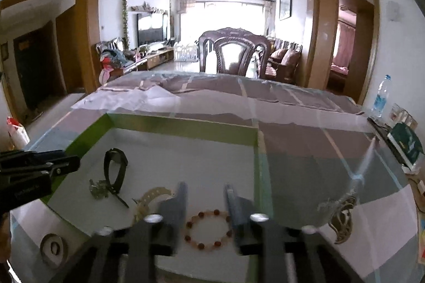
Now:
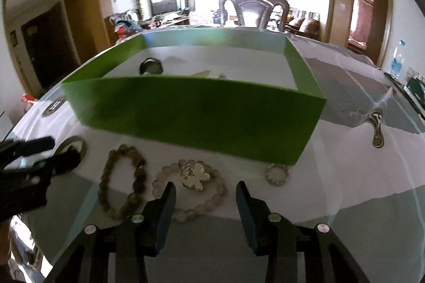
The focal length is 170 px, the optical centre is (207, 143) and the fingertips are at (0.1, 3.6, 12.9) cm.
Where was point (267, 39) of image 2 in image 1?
[233, 133]
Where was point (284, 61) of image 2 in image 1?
[251, 156]
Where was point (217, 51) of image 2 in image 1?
[182, 142]
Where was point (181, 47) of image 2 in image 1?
[147, 134]
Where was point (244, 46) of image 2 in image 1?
[210, 139]
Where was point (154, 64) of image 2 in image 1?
[118, 157]
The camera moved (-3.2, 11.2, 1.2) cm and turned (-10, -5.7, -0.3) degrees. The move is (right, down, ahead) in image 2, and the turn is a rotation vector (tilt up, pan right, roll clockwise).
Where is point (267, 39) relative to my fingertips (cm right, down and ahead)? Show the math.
Match in image 1: (233, 133)
Lens distortion: too large to triangulate
Estimated depth: about 23.0 cm
Right of the camera: about 9.9 cm
Down from the camera: about -17.1 cm
Offset = (right, down, depth) - fingertips = (9.9, -17.1, 23.0) - (0.1, 3.6, 12.9) = (9.8, -20.7, 10.1) cm
Between the fingers? no
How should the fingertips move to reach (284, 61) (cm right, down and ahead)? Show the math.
Match in image 1: (251, 156)
Lens distortion: too large to triangulate
Estimated depth: about 22.2 cm
Right of the camera: about 12.1 cm
Down from the camera: about -12.8 cm
Offset = (right, down, depth) - fingertips = (12.1, -12.8, 22.2) - (0.1, 3.6, 12.9) = (12.0, -16.4, 9.3) cm
Between the fingers? no
